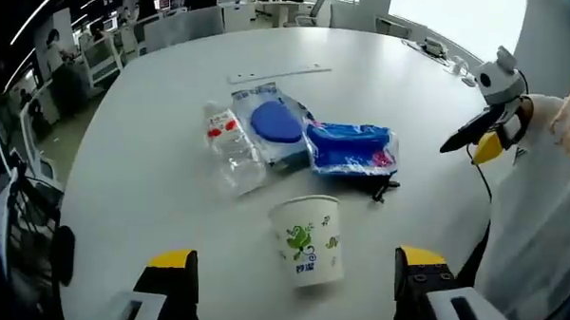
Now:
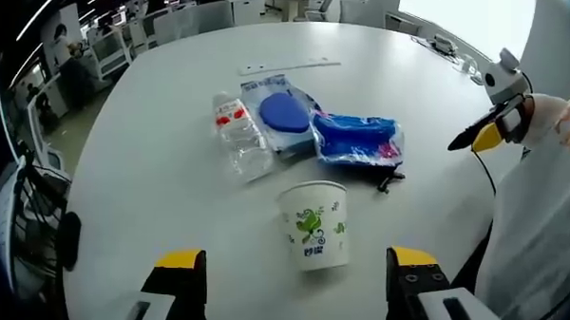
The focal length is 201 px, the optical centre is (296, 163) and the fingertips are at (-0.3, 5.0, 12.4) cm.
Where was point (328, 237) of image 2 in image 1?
[319, 254]
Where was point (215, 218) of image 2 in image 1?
[207, 233]
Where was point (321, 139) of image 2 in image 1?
[314, 150]
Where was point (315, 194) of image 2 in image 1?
[305, 209]
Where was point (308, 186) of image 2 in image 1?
[299, 202]
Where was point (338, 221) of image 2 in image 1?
[330, 236]
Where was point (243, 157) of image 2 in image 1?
[236, 170]
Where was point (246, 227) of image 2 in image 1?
[239, 242]
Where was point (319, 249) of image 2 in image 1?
[310, 266]
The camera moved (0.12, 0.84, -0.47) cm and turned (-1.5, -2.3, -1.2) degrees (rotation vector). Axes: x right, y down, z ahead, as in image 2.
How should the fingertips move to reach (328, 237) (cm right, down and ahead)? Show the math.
In image 1: (319, 254)
Lens distortion: too large to triangulate
Depth ~ 16.6 cm
Right of the camera ~ 2.8 cm
Down from the camera ~ 6.6 cm
From the fingertips = (right, down, depth) - fingertips = (2.8, 6.6, 16.6) - (-0.3, 5.0, 12.4) = (3.1, 1.6, 4.2) cm
Between the fingers? no
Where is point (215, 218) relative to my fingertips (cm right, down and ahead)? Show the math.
In image 1: (207, 233)
Lens distortion: too large to triangulate
Depth ~ 22.3 cm
Right of the camera ~ -9.9 cm
Down from the camera ~ 6.8 cm
From the fingertips = (right, down, depth) - fingertips = (-9.9, 6.8, 22.3) - (-0.3, 5.0, 12.4) = (-9.6, 1.8, 9.9) cm
Between the fingers? no
